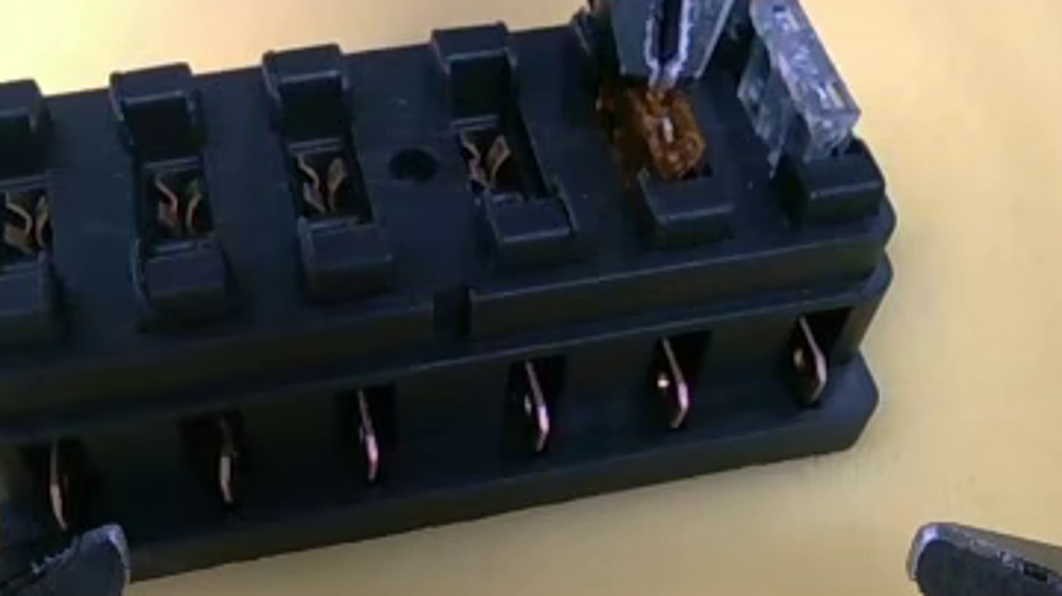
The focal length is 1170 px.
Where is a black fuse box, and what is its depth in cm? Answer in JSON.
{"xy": [323, 296], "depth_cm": 11.7}
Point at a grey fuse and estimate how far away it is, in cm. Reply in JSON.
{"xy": [800, 107], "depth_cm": 12.0}
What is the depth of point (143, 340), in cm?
11.4
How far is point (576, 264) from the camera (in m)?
0.12
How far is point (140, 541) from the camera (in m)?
0.13
